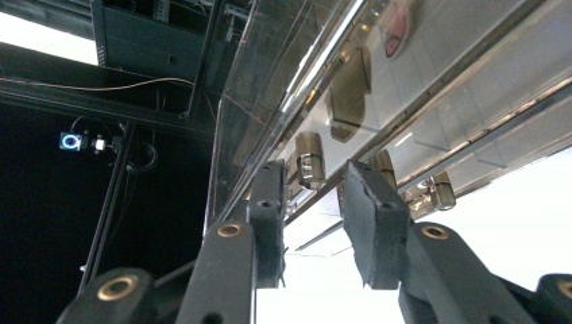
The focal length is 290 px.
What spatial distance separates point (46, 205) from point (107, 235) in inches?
9.71

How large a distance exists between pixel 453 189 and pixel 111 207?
1219 mm

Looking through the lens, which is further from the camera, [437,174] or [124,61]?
[124,61]

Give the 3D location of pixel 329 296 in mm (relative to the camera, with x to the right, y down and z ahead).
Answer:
(36, 109, 238)

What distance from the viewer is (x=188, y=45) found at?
1177mm

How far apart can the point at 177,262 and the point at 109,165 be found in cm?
49.2

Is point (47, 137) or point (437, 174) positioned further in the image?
point (47, 137)

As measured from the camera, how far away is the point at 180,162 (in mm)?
1326

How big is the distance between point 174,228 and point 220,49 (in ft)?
2.512

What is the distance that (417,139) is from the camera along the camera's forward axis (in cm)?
8.8

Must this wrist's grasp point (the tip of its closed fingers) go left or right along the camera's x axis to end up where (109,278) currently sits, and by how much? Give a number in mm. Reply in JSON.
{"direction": "left", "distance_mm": 43}

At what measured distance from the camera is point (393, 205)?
74mm

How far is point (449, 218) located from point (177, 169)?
4.255 feet

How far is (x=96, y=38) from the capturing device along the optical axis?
1.148 metres

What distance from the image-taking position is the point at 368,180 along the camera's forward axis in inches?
3.41

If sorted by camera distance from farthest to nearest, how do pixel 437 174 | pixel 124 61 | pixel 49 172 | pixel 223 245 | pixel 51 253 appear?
1. pixel 124 61
2. pixel 49 172
3. pixel 51 253
4. pixel 437 174
5. pixel 223 245

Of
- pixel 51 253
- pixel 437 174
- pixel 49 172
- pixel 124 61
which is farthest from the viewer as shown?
pixel 124 61

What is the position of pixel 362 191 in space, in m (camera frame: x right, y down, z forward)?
(0.022, 0.008, 0.083)

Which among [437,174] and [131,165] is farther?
[131,165]

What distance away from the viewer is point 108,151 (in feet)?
4.046

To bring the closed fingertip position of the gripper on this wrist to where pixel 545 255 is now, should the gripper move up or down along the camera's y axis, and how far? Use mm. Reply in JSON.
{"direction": "down", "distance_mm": 29}

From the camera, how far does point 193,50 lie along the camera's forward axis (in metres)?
1.194

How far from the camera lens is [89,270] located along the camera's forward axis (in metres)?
0.966

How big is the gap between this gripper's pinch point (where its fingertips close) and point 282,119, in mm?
29

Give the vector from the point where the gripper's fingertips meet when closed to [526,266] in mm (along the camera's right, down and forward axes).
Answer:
(86, 34, 2)

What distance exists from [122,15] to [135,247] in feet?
2.863

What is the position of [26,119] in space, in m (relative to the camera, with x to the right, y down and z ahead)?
(-1.039, -0.170, 1.167)
